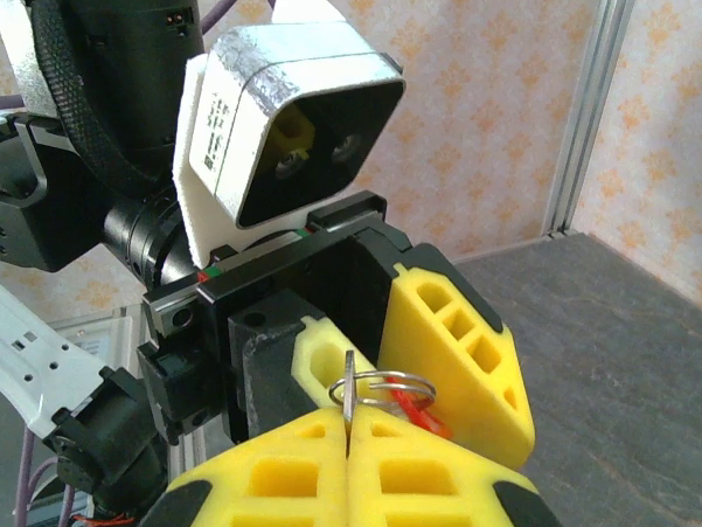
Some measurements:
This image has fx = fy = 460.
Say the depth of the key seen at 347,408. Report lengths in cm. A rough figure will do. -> 9
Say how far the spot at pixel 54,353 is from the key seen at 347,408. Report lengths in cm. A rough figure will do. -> 37
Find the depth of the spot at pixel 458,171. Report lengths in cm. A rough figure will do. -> 78
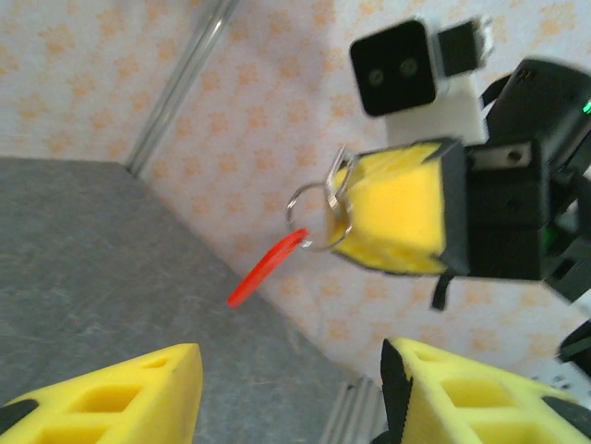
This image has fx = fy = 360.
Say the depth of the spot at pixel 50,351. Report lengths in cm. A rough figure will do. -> 40
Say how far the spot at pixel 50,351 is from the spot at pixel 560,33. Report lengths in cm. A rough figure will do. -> 87
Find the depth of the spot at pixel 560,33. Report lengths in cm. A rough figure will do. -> 59
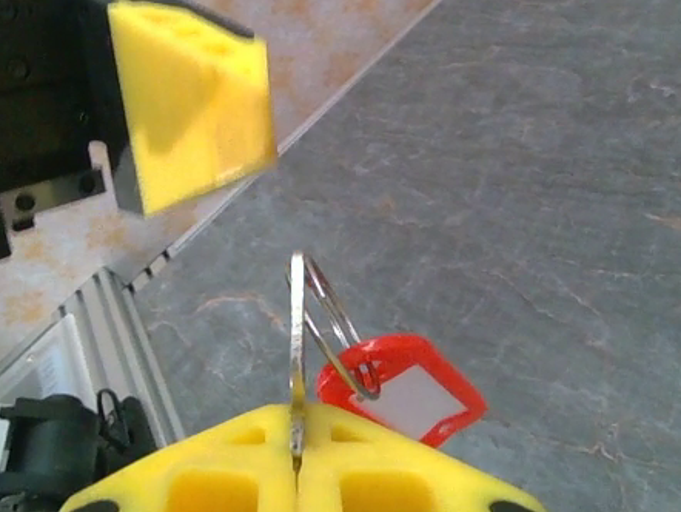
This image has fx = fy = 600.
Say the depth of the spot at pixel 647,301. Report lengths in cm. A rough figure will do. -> 41
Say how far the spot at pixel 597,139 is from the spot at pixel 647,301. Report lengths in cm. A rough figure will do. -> 15
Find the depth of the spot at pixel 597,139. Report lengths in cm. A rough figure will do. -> 49
